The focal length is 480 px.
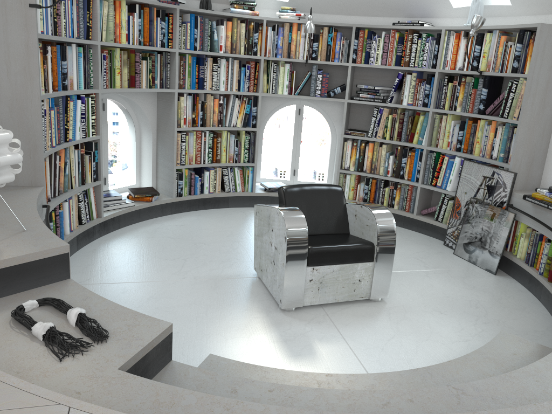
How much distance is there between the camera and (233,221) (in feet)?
16.1

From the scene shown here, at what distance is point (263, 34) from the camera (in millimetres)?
4972

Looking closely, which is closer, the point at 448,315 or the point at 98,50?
the point at 448,315

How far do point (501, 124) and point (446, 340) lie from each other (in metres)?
2.17

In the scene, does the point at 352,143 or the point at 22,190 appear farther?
the point at 352,143

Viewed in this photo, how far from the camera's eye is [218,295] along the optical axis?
10.9ft

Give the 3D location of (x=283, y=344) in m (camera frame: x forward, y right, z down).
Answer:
(2.81, 0.05, 0.89)

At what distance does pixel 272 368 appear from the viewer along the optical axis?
2.29 metres

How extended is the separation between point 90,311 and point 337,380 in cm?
115

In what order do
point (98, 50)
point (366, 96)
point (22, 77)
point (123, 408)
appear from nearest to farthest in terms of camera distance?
point (123, 408) → point (22, 77) → point (98, 50) → point (366, 96)

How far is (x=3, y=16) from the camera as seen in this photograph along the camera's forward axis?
9.37 feet

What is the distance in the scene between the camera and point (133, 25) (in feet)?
13.8

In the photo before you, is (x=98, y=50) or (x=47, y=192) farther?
(x=98, y=50)

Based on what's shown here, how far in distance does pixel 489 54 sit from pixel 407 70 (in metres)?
1.00

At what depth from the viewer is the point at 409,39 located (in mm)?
4775

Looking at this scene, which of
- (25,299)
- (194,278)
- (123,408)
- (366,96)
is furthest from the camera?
(366,96)

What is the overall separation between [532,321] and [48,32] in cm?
384

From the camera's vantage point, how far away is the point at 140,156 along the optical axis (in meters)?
5.14

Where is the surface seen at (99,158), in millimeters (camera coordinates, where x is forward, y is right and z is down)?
(4067, -1498, -289)

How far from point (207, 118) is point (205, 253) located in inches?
63.6

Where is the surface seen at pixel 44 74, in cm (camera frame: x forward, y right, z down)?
(323, -156, -80)

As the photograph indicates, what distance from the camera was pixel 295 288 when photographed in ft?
10.3

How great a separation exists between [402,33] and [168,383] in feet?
14.4
